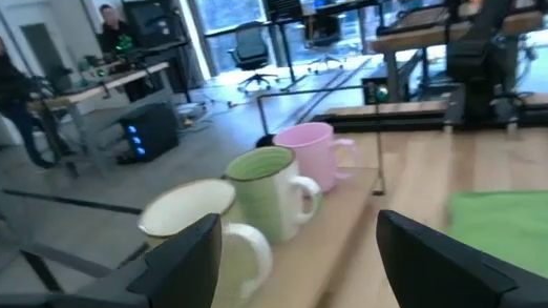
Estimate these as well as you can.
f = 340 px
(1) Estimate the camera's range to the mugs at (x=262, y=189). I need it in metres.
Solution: 0.38 m
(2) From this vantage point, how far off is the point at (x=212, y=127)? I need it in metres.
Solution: 3.96 m
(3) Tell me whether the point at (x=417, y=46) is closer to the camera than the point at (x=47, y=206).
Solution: Yes
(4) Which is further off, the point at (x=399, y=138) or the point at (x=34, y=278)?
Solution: The point at (x=34, y=278)
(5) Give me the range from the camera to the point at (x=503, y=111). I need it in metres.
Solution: 0.66 m
